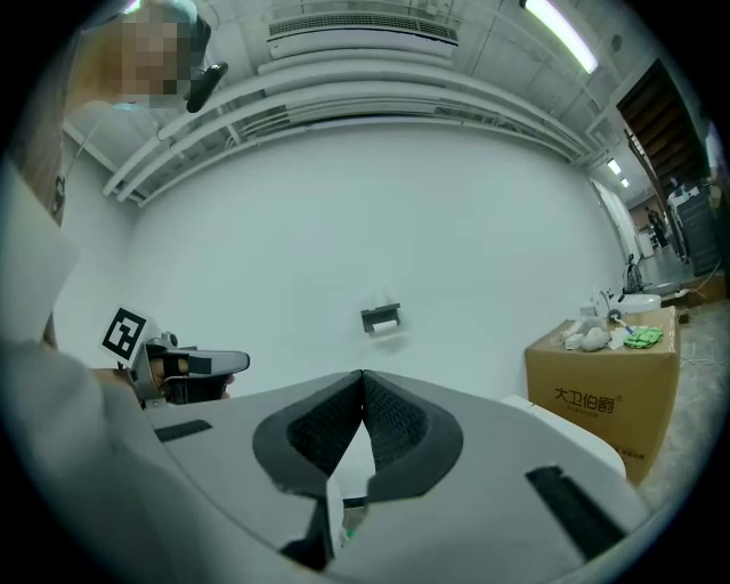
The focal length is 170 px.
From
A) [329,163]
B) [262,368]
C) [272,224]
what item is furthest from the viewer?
[329,163]

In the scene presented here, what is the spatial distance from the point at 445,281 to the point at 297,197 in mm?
973

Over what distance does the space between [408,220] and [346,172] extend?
0.515 meters

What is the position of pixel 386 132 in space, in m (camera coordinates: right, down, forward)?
(0.165, -1.246, 1.087)

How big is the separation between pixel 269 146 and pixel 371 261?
1.268 m

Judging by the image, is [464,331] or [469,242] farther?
[469,242]

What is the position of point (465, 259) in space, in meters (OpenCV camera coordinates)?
(0.570, -0.170, 0.890)

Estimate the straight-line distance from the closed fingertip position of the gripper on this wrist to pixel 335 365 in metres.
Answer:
0.728

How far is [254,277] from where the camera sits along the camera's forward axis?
820mm

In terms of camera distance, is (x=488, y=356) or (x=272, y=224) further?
(x=272, y=224)

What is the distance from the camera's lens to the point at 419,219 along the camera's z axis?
92.6 cm

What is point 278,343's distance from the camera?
762mm

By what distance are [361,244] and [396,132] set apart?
1084 mm

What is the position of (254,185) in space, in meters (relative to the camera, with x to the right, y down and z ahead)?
(-0.744, -0.702, 0.940)

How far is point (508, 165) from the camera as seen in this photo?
3.668 feet

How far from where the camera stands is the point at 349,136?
1.059m

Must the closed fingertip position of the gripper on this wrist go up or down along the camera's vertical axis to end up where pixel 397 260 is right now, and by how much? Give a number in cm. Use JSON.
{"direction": "up", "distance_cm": 20.1}

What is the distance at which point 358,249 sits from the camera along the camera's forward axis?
871 millimetres

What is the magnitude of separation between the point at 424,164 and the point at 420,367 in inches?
50.99

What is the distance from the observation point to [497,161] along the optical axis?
1116mm

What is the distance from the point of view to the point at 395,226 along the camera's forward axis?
0.908 m

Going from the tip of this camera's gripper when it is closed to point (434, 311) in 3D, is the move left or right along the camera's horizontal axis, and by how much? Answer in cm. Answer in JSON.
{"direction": "right", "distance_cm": 35.0}

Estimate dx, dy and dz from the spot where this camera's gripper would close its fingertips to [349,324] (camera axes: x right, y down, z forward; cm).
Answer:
(-6.7, 11.2, 69.0)

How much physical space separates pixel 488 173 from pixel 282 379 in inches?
78.14

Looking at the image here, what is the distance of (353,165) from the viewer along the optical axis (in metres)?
0.990

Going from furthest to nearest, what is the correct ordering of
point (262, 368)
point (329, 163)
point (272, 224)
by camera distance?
point (329, 163), point (272, 224), point (262, 368)

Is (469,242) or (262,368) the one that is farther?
(469,242)
